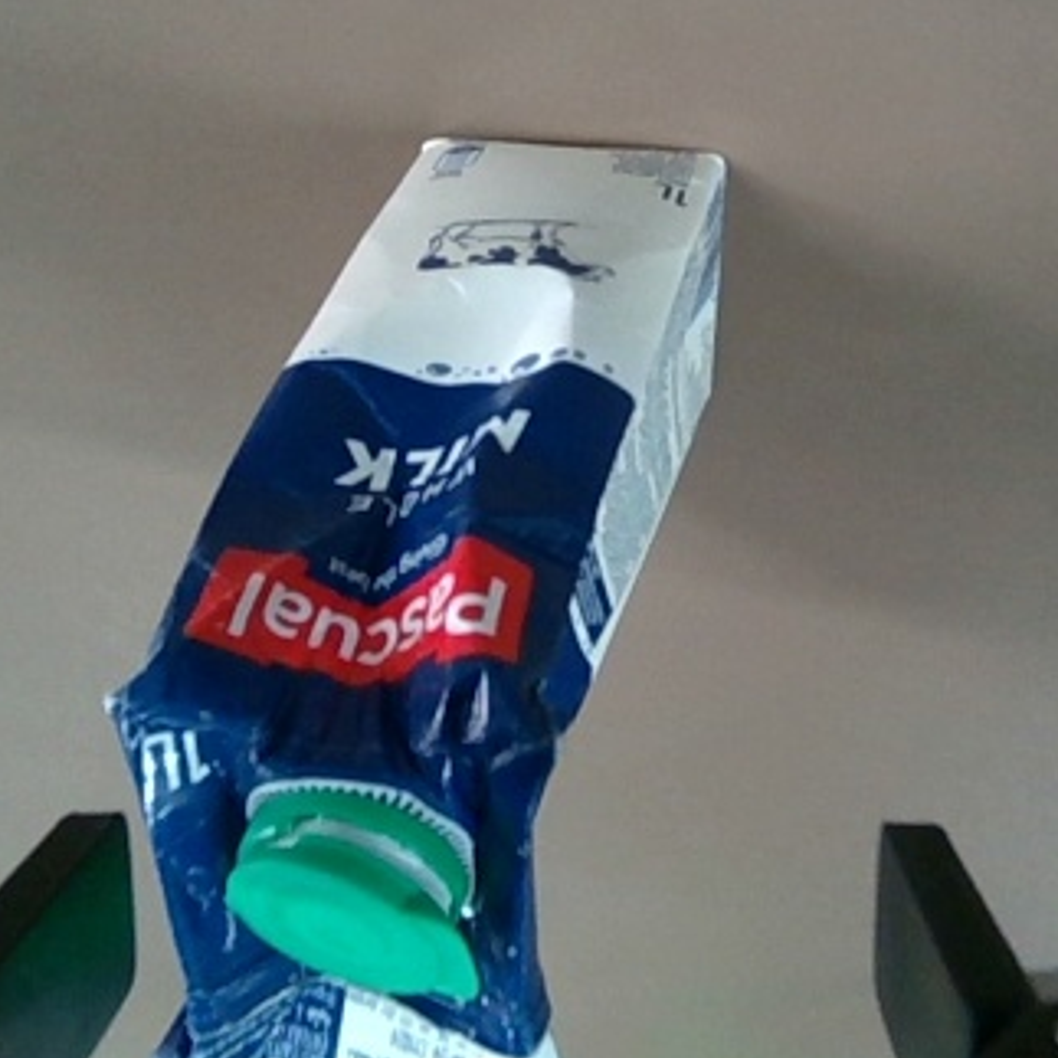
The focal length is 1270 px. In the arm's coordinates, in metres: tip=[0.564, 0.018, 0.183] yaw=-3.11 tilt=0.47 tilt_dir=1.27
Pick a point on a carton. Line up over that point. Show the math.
Carton: at (430, 584)
Spot straight below the gripper: (517, 853)
Offset right in the picture ≈ -0.017 m
Offset up in the picture ≈ 0.021 m
Picture right, in the arm's axes = (cos(yaw), sin(yaw)) = (cos(-3.11), sin(-3.11)) = (-1.000, -0.032)
Picture up, in the arm's axes = (-sin(yaw), cos(yaw)) = (0.032, -1.000)
Move = offset right × picture right + offset up × picture up = -0.017 × (-1.000, -0.032) + 0.021 × (0.032, -1.000) = (0.018, -0.020) m
New position = tip + move = (0.564, 0.018) + (0.018, -0.020) = (0.582, -0.002) m
Distance to move = √(0.018² + (-0.020)²) = 0.027 m
Lined up already (within 0.02 m)? 0.027 ≥ 0.02, so no
